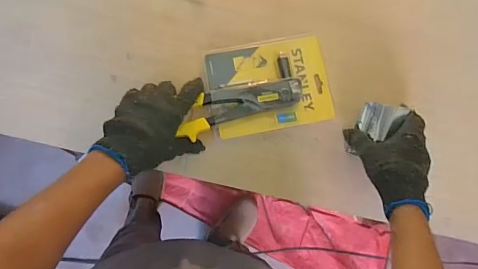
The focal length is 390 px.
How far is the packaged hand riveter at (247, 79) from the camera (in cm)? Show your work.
Edges: (178, 131), (332, 101)
True size ≈ 23.6 cm
Size in pixels = √((332 - 178)² + (131 - 101)²) = 157 px
Depth = focal length · true size / size in pixels = 390 · 23.6 / 157 = 58.6 cm
